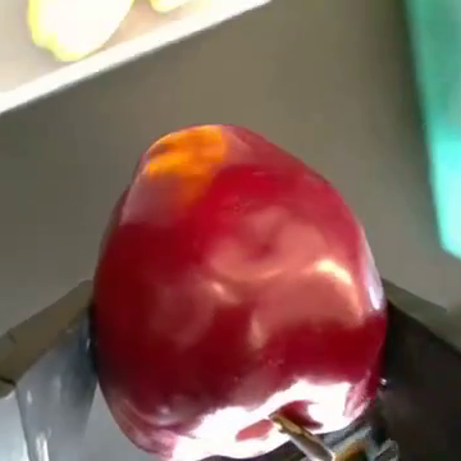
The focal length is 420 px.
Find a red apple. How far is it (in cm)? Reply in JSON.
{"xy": [238, 309], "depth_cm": 7.1}
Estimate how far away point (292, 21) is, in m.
0.28
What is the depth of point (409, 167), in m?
0.31
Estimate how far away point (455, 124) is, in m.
0.28
